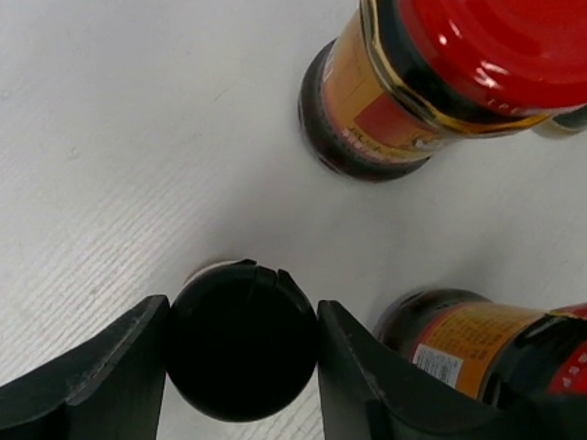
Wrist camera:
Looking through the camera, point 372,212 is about 24.7 centimetres away.
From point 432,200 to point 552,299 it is 7.7 centimetres.
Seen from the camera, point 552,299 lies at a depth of 26.1 centimetres.
